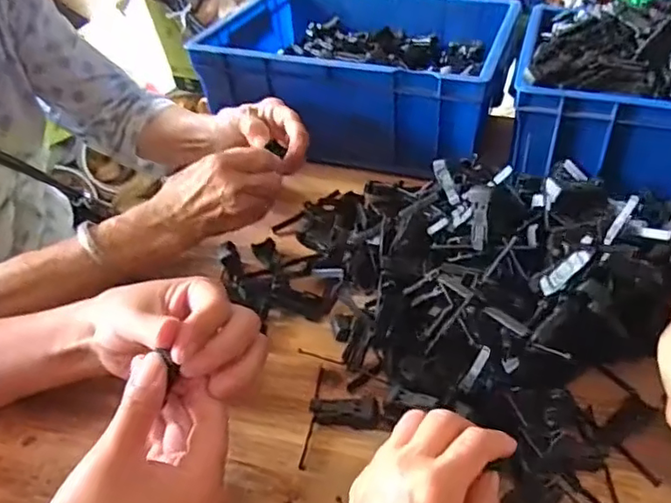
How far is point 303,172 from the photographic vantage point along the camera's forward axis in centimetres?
70.0

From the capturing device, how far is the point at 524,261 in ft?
1.393

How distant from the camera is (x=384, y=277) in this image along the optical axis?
1.549 feet

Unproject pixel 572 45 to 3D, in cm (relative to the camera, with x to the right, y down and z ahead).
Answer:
(23.9, -20.7, 55.9)

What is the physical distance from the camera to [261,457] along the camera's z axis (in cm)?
40.0

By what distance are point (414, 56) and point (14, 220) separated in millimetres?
545

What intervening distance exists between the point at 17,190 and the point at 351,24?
498 mm

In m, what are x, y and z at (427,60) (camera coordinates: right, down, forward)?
(0.128, -0.260, 0.779)

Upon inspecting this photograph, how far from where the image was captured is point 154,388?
333 millimetres

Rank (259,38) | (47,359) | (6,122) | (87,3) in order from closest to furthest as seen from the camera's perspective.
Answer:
(47,359) → (6,122) → (259,38) → (87,3)

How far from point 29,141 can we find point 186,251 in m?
0.312

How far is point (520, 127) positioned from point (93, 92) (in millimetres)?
503

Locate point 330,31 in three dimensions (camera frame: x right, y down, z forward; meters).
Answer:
(-0.004, -0.278, 0.734)

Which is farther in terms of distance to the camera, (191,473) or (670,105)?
(670,105)

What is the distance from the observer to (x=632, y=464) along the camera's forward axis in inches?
14.24

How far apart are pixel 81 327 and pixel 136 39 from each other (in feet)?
4.277

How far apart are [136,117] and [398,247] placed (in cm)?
42.6

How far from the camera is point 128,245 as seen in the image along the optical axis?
1.723ft

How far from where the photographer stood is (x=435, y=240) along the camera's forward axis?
476mm

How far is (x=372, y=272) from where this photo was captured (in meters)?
0.496

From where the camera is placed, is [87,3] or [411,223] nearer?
[411,223]

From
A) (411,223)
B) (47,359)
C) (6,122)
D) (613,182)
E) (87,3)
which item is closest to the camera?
(47,359)

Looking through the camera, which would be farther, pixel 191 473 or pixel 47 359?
pixel 47 359
